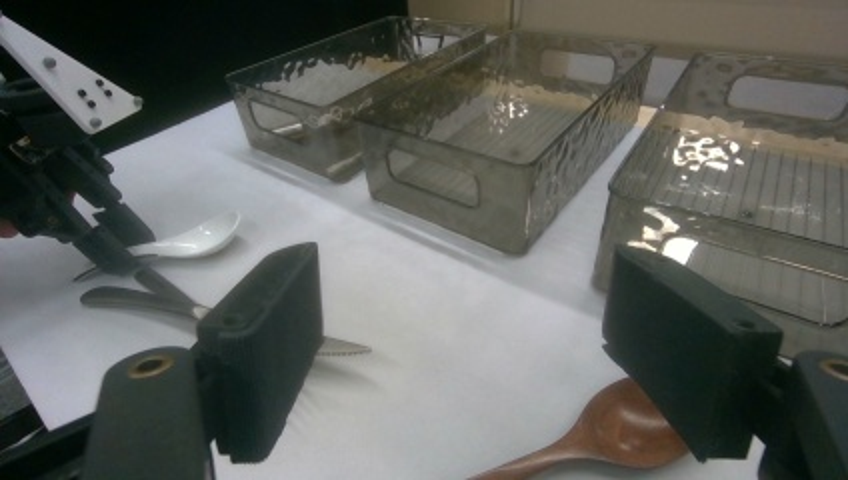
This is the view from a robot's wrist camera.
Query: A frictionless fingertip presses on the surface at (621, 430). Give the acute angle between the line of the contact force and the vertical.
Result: Roughly 8 degrees
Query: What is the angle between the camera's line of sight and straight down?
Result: Roughly 49 degrees
